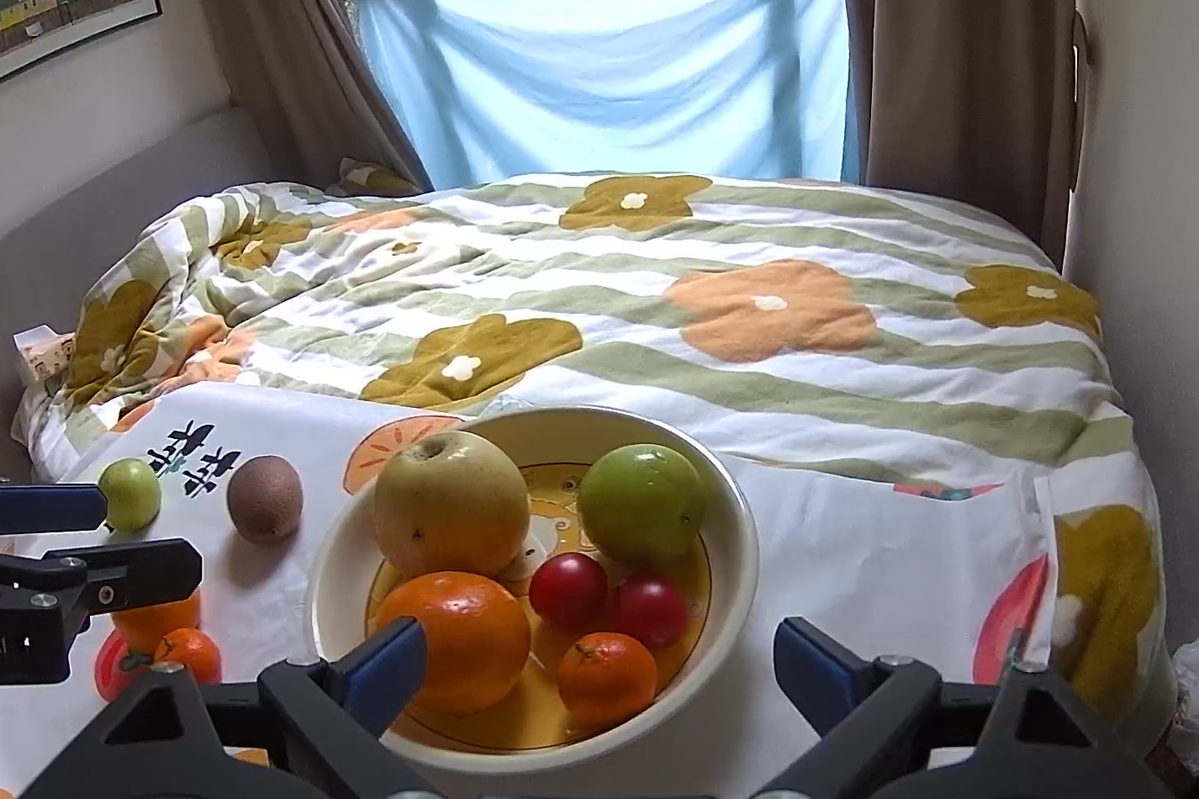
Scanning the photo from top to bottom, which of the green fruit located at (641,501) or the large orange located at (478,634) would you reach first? the green fruit
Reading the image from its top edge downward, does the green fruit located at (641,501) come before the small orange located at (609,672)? yes
